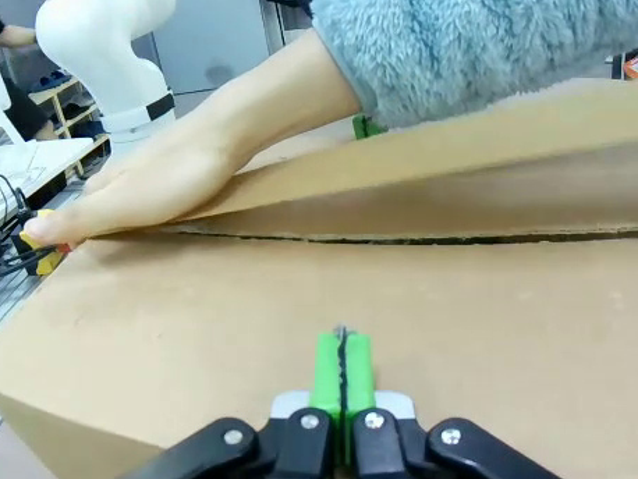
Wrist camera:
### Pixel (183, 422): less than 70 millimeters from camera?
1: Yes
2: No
2

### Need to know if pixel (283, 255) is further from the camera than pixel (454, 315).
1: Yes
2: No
1

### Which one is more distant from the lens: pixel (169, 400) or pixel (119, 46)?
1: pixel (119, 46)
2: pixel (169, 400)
1

